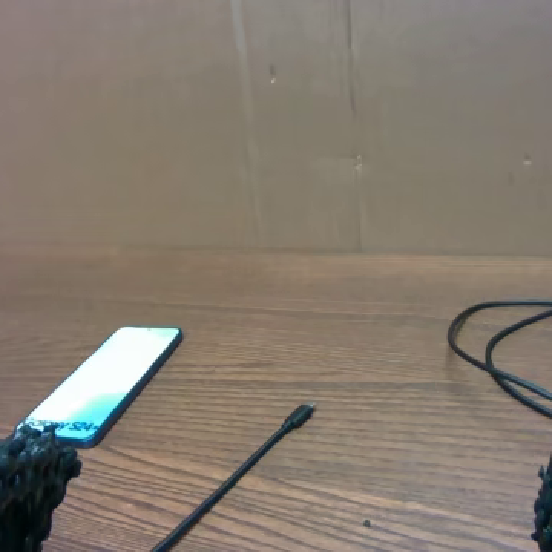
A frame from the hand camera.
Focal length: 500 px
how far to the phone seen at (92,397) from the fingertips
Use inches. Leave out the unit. 14.7
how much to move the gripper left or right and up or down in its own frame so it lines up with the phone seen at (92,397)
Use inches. 7.2 to the left, 7.7 down
